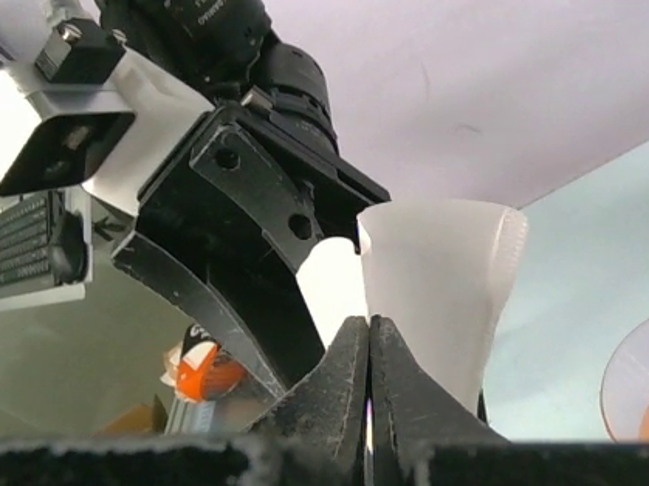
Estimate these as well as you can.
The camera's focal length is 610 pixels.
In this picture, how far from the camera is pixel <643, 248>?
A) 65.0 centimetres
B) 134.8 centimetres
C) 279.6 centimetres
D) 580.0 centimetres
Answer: A
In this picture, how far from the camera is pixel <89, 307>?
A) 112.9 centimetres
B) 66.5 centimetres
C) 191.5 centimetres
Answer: C
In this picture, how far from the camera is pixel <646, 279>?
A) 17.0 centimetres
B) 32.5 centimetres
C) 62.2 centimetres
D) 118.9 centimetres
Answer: C
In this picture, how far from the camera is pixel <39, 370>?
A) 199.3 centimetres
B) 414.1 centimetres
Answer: A
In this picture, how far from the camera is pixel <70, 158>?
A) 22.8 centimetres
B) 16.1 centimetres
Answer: A
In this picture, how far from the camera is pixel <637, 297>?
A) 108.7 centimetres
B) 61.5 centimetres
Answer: B
